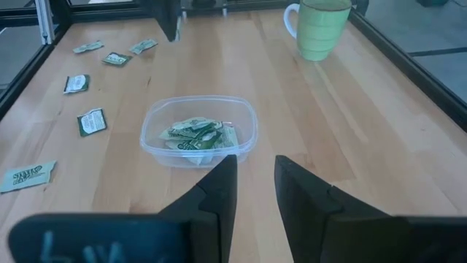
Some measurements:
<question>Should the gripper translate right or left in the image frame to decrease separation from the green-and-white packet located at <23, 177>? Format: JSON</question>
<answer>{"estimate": "left"}</answer>
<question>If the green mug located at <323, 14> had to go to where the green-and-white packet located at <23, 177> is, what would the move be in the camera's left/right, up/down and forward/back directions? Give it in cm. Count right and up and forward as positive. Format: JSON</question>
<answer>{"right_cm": -42.4, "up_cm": -25.8, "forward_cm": -9.5}</answer>
